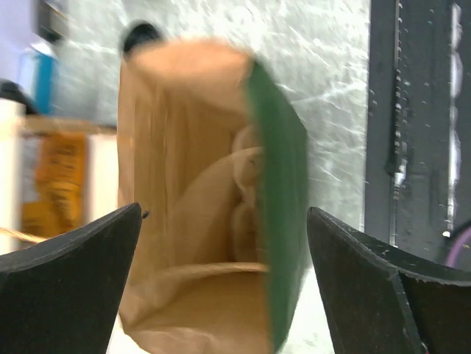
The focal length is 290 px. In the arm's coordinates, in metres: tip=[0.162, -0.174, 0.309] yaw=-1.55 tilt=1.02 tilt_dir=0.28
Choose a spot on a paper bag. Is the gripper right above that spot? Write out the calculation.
Paper bag: at (191, 147)
Where the gripper would land: (310, 207)
Error right in the image ≈ -0.103 m
Error up in the image ≈ 0.065 m
Image right, in the arm's axes = (cos(yaw), sin(yaw)) = (cos(-1.55), sin(-1.55)) = (0.021, -1.000)
Image up, in the arm's axes = (-sin(yaw), cos(yaw)) = (1.000, 0.021)
Move = error right × image right + error up × image up = -0.103 × (0.021, -1.000) + 0.065 × (1.000, 0.021) = (0.063, 0.104) m
New position = tip + move = (0.162, -0.174) + (0.063, 0.104) = (0.225, -0.070) m
Length of the move = √(0.063² + 0.104²) = 0.122 m
Lined up (within 0.02 m)? 0.122 ≥ 0.02, so no
